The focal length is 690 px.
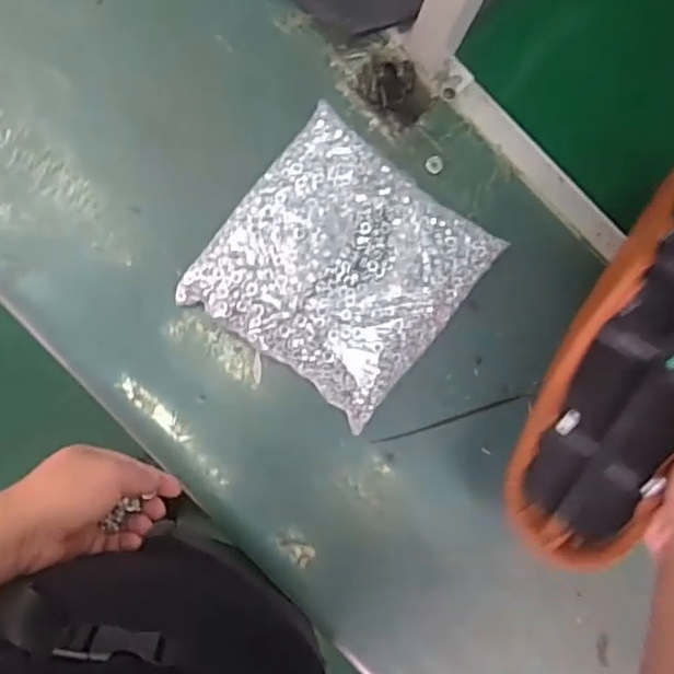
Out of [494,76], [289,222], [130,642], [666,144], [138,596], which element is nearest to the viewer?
[130,642]

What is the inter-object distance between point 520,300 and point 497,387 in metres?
0.098

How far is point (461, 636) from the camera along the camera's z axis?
2.410 ft

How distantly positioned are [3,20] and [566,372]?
693 mm

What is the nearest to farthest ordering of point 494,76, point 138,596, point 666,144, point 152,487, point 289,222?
point 138,596 → point 152,487 → point 289,222 → point 666,144 → point 494,76

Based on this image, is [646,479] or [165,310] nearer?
[646,479]

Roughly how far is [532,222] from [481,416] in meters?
0.220

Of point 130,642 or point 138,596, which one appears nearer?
point 130,642

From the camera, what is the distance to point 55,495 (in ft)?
1.526

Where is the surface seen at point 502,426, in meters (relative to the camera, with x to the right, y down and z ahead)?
(0.179, 0.097, 0.743)

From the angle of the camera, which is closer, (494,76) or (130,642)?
(130,642)

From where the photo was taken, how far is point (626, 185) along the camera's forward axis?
1523 millimetres

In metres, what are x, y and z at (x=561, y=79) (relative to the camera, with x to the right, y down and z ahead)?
(0.492, -0.564, 1.503)

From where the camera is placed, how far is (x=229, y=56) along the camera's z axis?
75.3 cm

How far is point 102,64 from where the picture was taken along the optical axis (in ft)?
2.447

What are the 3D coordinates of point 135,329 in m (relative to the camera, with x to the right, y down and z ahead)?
(-0.212, -0.007, 0.722)

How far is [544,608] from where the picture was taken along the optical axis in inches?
28.68

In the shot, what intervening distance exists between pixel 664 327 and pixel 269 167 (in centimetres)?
41.7

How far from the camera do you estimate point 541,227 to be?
29.79 inches

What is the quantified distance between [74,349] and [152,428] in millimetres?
117

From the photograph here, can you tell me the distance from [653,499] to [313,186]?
1.415 ft

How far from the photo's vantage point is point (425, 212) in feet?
2.346

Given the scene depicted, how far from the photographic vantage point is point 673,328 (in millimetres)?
640
